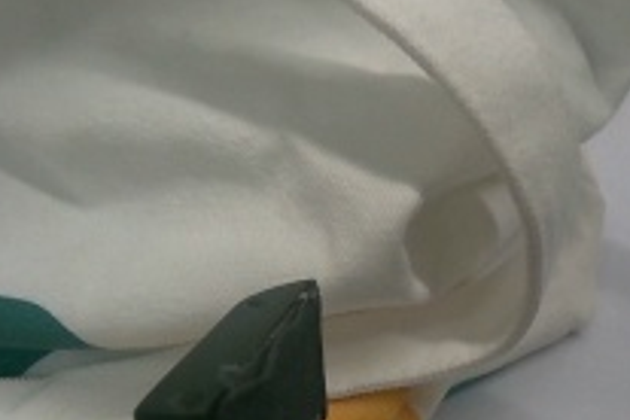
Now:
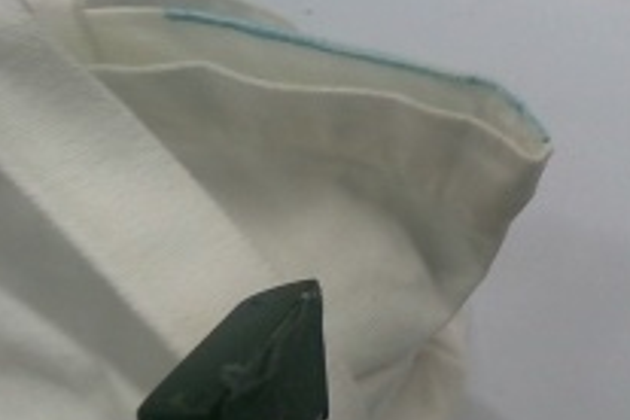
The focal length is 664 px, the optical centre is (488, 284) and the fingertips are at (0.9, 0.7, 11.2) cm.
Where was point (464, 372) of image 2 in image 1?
[604, 204]
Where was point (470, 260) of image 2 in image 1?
out of view
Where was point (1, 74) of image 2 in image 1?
out of view
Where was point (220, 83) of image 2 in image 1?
out of view
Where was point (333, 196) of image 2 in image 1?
out of view
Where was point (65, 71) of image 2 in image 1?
out of view
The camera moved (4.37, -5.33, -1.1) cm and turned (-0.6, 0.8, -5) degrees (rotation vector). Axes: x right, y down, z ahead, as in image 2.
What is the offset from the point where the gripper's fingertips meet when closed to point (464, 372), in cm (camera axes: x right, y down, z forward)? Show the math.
In image 1: (604, 204)
Lens distortion: small
Corrected for the turn = (604, 204) rotated by (0.6, -0.8, 5) degrees = (601, 207)
Shift in y = 207 - 372 = -165 px
Pixels from centre = 207 - 284 = -77 px
Depth = (focal length * move down - pixels from centre * move ahead) / shift = (664 * (-5.33) - (-77) * (-1.1)) / (-165) = (-3539.12 - 84.7) / (-165) = -3623.82 / (-165) = 22.0 cm
Right of the camera = (x - centre x) * depth / focal length = (464 - 488) * 22.0 / 664 = -0.8 cm
Down from the camera = (y - centre y) * depth / focal length = (372 - 284) * 22.0 / 664 = 2.9 cm
From the fingertips = (right, down, depth) - fingertips = (-0.8, 2.9, 22.0) - (0.9, 0.7, 11.2) = (-1.7, 2.2, 10.8) cm
Between the fingers? no
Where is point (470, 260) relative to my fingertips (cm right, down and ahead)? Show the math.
In image 1: out of view, so can't triangulate
Estimated depth ~ 17.1 cm
Right of the camera = (x - centre x) * depth / focal length = (470 - 488) * 17.1 / 664 = -0.5 cm
Down from the camera = (y - centre y) * depth / focal length = (260 - 284) * 17.1 / 664 = -0.6 cm
From the fingertips = (right, down, depth) - fingertips = (-0.5, -0.6, 17.1) - (0.9, 0.7, 11.2) = (-1.4, -1.3, 5.9) cm
Between the fingers? no
